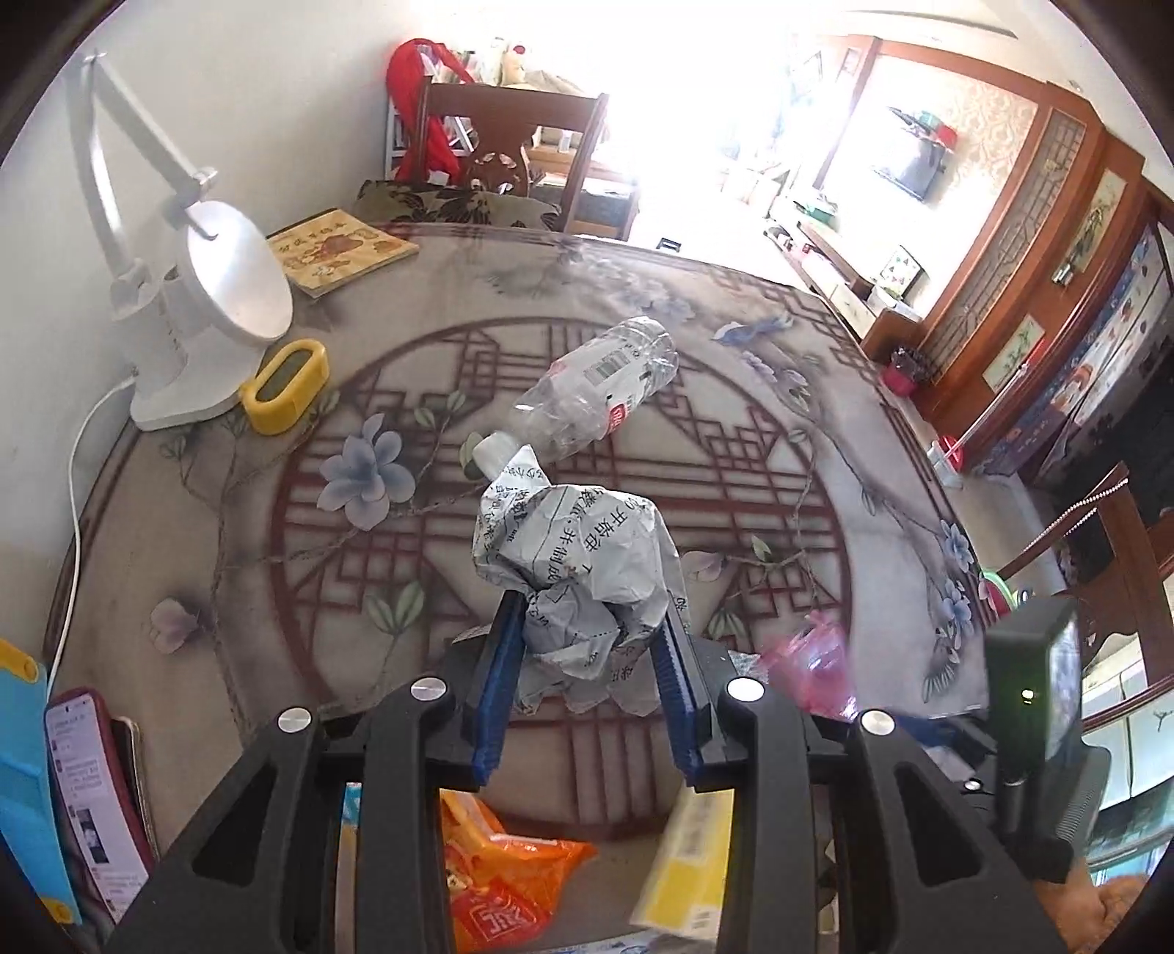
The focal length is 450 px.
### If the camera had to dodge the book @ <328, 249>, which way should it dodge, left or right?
right

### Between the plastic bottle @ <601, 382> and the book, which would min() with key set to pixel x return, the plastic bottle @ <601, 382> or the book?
the book

